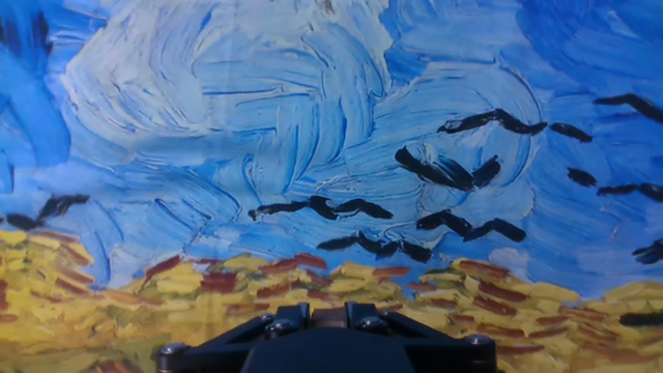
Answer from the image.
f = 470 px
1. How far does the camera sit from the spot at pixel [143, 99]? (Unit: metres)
Somewhere near 0.33 m.
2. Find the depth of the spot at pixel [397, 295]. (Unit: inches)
That's 13 in.
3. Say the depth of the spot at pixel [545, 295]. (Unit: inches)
Estimated at 13 in.
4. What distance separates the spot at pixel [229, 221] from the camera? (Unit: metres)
0.33 m or so.
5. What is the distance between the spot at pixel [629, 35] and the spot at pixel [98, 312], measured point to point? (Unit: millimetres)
About 414 mm, straight-line.
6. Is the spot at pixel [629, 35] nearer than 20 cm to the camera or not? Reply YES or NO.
NO
